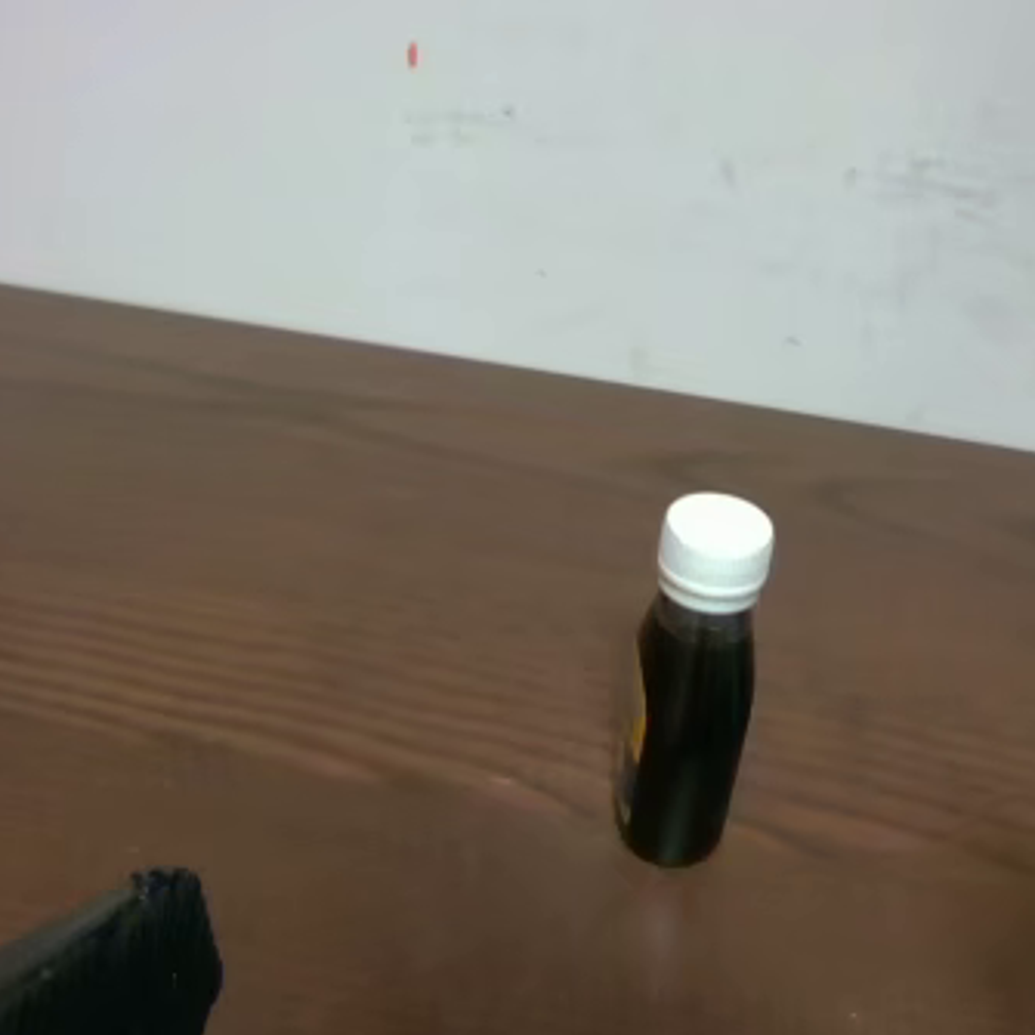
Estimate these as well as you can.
Estimate the white cap's real width, not how big it looks in the image. Report lengths in millimeters.
=> 29 mm.
